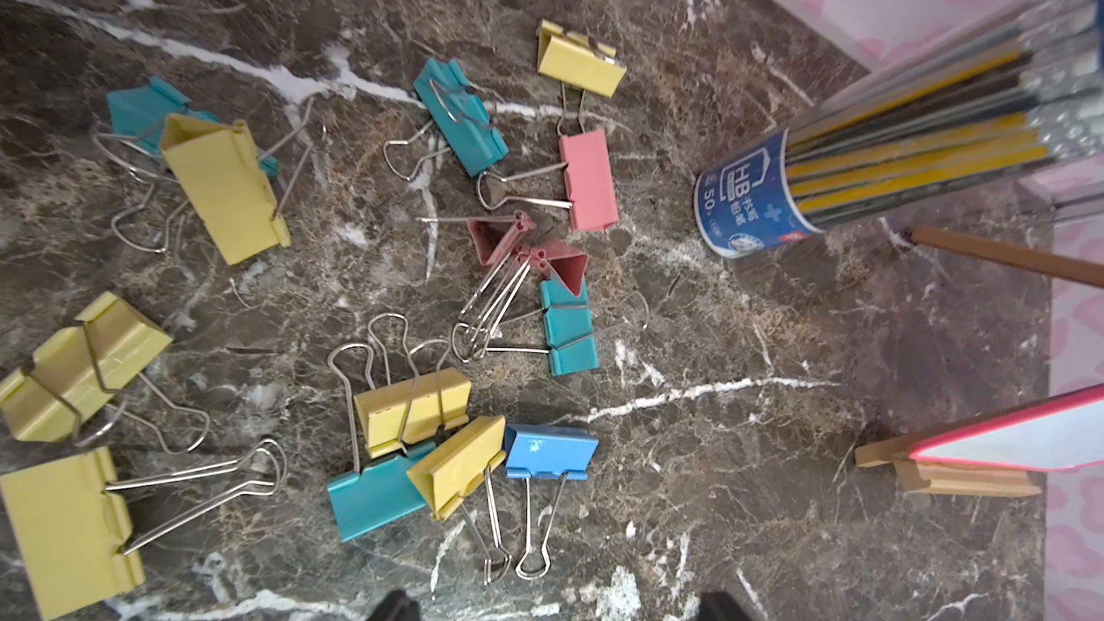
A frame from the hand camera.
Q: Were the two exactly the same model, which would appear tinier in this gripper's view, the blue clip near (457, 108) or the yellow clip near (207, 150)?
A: the blue clip
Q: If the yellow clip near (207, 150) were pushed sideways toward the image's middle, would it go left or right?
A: right
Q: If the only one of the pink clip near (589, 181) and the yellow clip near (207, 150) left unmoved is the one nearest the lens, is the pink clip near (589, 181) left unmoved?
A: no
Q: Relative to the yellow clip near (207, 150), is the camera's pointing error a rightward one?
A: yes
